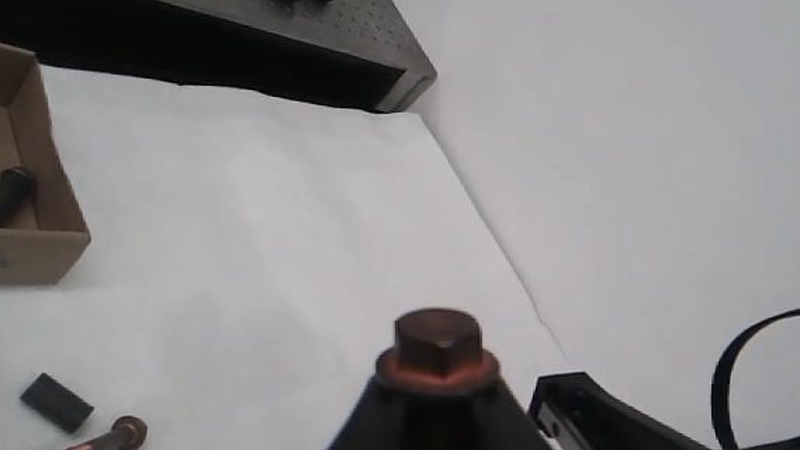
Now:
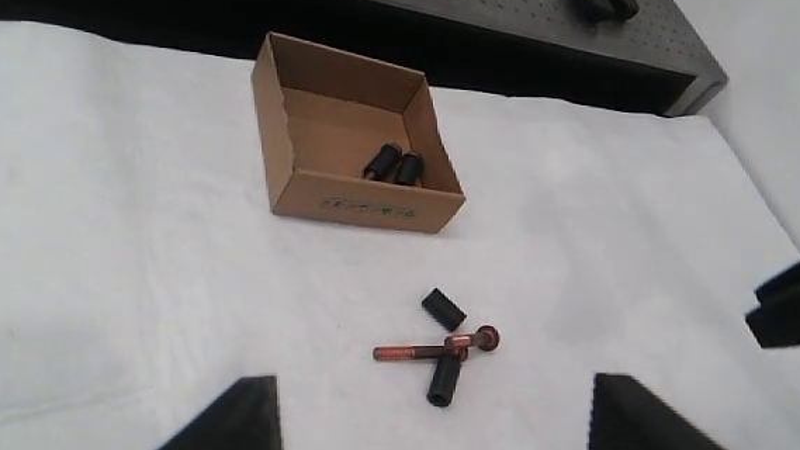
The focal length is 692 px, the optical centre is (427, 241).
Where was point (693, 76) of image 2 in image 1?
[401, 70]
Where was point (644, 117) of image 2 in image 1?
[351, 113]
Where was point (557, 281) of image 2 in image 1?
[239, 329]
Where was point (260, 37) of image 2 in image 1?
out of view
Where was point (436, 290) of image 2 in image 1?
[44, 377]
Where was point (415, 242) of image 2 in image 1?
[16, 301]
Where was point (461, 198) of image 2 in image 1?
[85, 238]
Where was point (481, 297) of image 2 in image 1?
[122, 370]
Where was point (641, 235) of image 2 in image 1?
[346, 255]
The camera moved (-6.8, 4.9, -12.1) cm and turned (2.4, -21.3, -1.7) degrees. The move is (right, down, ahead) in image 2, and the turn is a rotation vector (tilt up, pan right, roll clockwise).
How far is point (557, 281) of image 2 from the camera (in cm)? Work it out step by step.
In image 1: (239, 329)
Lens distortion: small
Corrected for the turn = (239, 329) rotated by (-2.4, 21.3, 1.7) degrees = (498, 354)
Shift in y = 354 - 281 = 73 px
Pixels from centre = 354 - 241 = 113 px
Depth = (focal length · move down - pixels from centre · move ahead) / shift = (692 · 4.9 - 113 · (-12.1)) / 73 = (3390.8 - (-1367.3)) / 73 = 4758.1 / 73 = 65.2 cm
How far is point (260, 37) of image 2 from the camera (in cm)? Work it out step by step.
In image 1: out of view, so can't triangulate
Depth ≈ 68.3 cm
